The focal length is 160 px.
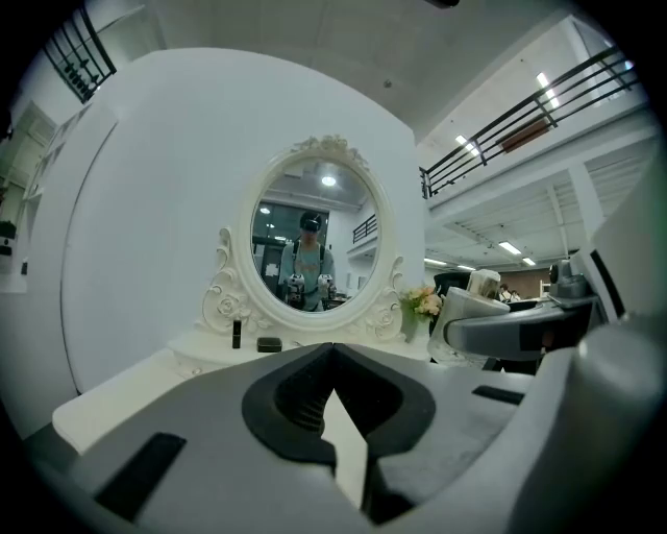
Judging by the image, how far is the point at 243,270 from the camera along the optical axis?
1.392 ft

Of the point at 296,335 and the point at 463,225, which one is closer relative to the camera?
the point at 296,335

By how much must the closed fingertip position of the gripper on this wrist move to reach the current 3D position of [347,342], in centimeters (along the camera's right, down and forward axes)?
(4.2, 18.8, 36.3)

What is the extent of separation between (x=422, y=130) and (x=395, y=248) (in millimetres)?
4729

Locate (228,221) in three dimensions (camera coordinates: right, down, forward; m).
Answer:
(-0.316, -0.140, 0.425)

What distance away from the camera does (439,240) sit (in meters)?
3.536

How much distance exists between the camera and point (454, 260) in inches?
166.93

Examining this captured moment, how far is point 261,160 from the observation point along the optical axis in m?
0.461

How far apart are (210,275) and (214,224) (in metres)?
0.158

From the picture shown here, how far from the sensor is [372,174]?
21.73 inches

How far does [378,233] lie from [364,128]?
51.9 cm

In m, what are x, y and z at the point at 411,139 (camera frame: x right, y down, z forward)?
(0.468, -0.756, 0.724)

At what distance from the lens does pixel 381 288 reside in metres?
0.524

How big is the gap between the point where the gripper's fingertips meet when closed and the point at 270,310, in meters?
0.380

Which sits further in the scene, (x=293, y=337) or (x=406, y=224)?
(x=406, y=224)

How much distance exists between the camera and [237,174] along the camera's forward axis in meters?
0.441

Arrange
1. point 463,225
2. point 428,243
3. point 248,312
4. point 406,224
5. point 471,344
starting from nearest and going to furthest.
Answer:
point 471,344, point 248,312, point 406,224, point 463,225, point 428,243

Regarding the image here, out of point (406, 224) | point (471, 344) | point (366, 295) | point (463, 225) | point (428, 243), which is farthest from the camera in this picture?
point (428, 243)

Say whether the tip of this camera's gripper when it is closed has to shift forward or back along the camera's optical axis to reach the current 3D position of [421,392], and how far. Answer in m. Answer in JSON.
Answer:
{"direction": "back", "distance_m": 0.063}

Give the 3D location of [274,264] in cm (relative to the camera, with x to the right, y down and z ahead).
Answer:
(-18.2, -0.8, 48.5)

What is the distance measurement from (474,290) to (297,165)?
2.033 ft

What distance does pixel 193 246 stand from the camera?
1.303 feet

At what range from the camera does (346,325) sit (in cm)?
48.8

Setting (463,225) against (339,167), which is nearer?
(339,167)

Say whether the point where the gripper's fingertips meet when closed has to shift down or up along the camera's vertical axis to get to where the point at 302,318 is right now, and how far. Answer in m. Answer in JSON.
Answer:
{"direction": "down", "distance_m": 0.102}

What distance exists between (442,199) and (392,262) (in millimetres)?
2843

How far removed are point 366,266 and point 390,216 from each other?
0.215 metres
